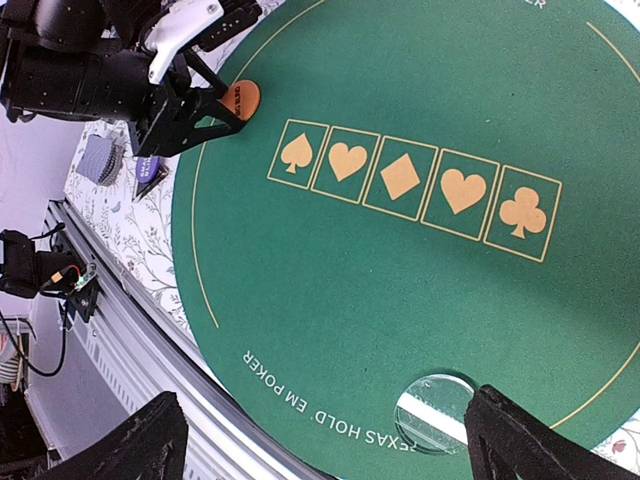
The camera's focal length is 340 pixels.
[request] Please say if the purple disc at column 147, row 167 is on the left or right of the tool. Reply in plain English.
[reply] The side of the gripper that the purple disc at column 147, row 167 is on is the left.
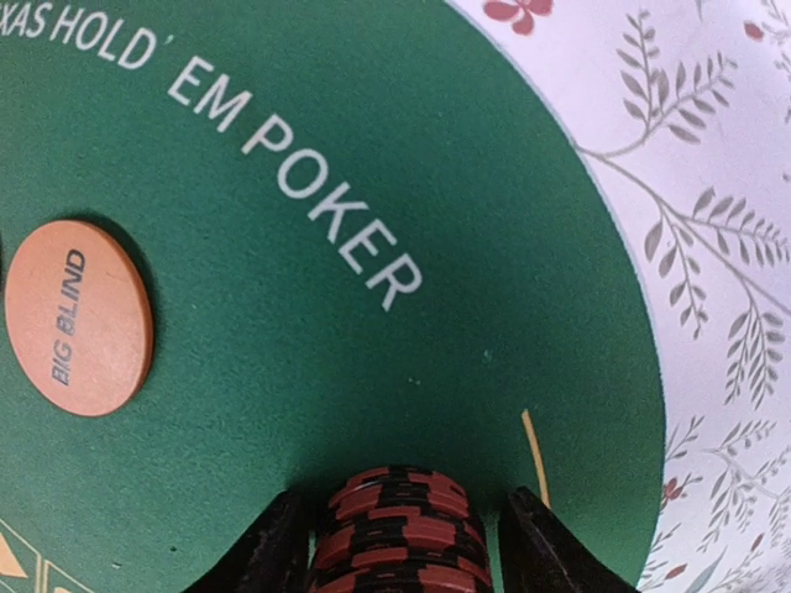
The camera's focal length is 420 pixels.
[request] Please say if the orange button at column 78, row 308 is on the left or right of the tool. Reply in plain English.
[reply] The side of the gripper that the orange button at column 78, row 308 is on is the left.
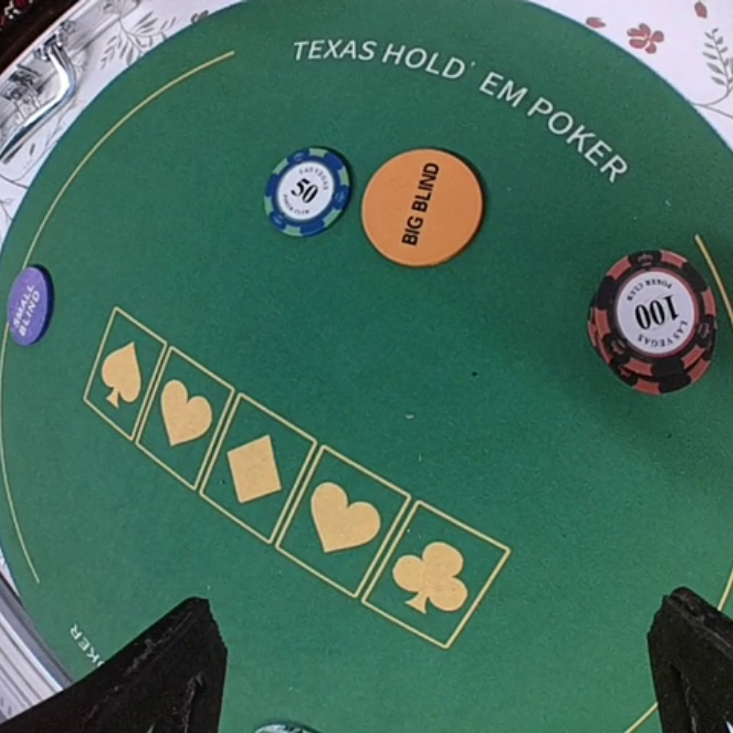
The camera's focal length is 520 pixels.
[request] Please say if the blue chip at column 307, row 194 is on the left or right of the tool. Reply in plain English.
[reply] The side of the gripper that the blue chip at column 307, row 194 is on is the left.
